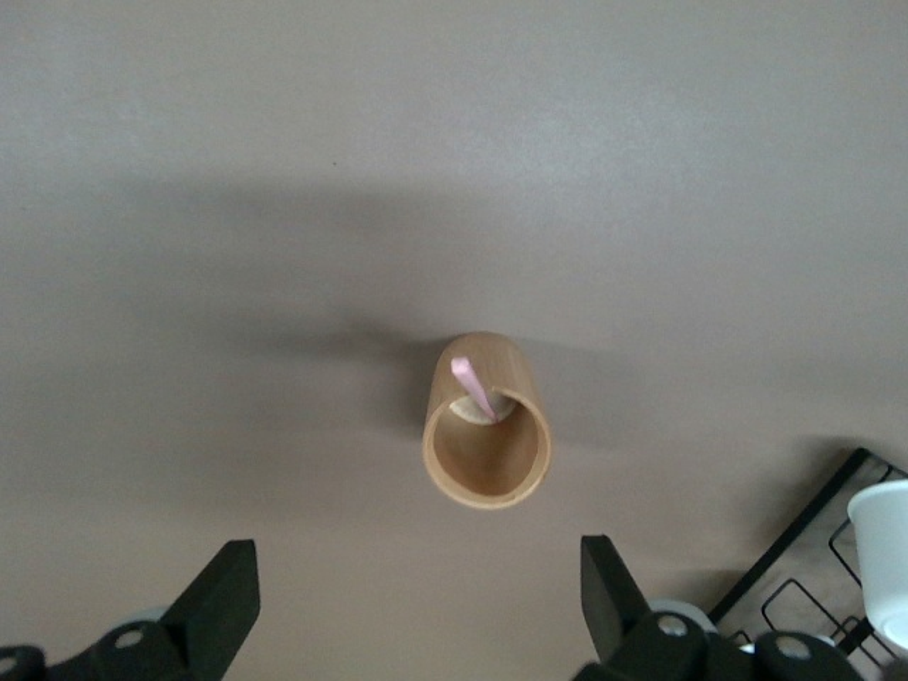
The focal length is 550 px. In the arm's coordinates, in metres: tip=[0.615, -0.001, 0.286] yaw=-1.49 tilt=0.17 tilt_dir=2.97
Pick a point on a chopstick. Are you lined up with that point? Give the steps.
Chopstick: at (468, 380)
Where the gripper would land: (455, 318)
Offset right in the picture ≈ 0.012 m
Offset up in the picture ≈ -0.010 m
Picture right, in the arm's axes = (cos(yaw), sin(yaw)) = (cos(-1.49), sin(-1.49)) = (0.081, -0.997)
Picture up, in the arm's axes = (-sin(yaw), cos(yaw)) = (0.997, 0.081)
Move = offset right · picture right + offset up · picture up = 0.012 · (0.081, -0.997) + (-0.010) · (0.997, 0.081) = (-0.009, -0.013) m
Goal = tip + move = (0.615, -0.001) + (-0.009, -0.013) = (0.606, -0.014) m
Length of the move = √((-0.009)² + (-0.013)²) = 0.016 m
Lined up (within 0.02 m)? 0.016 < 0.02, so yes
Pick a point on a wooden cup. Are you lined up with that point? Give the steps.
Wooden cup: at (487, 426)
Where the gripper would land: (455, 318)
Offset right in the picture ≈ 0.026 m
Offset up in the picture ≈ -0.085 m
Picture right, in the arm's axes = (cos(yaw), sin(yaw)) = (cos(-1.49), sin(-1.49)) = (0.081, -0.997)
Picture up, in the arm's axes = (-sin(yaw), cos(yaw)) = (0.997, 0.081)
Move = offset right · picture right + offset up · picture up = 0.026 · (0.081, -0.997) + (-0.085) · (0.997, 0.081) = (-0.083, -0.033) m
Goal = tip + move = (0.615, -0.001) + (-0.083, -0.033) = (0.532, -0.034) m
Length of the move = √((-0.083)² + (-0.033)²) = 0.089 m
Lined up (within 0.02 m)? 0.089 ≥ 0.02, so no
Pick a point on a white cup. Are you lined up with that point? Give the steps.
White cup: at (886, 555)
Where the gripper would land: (455, 318)
Offset right in the picture ≈ 0.289 m
Offset up in the picture ≈ -0.135 m
Picture right, in the arm's axes = (cos(yaw), sin(yaw)) = (cos(-1.49), sin(-1.49)) = (0.081, -0.997)
Picture up, in the arm's axes = (-sin(yaw), cos(yaw)) = (0.997, 0.081)
Move = offset right · picture right + offset up · picture up = 0.289 · (0.081, -0.997) + (-0.135) · (0.997, 0.081) = (-0.111, -0.299) m
Goal = tip + move = (0.615, -0.001) + (-0.111, -0.299) = (0.504, -0.300) m
Length of the move = √((-0.111)² + (-0.299)²) = 0.319 m
Lined up (within 0.02 m)? 0.319 ≥ 0.02, so no
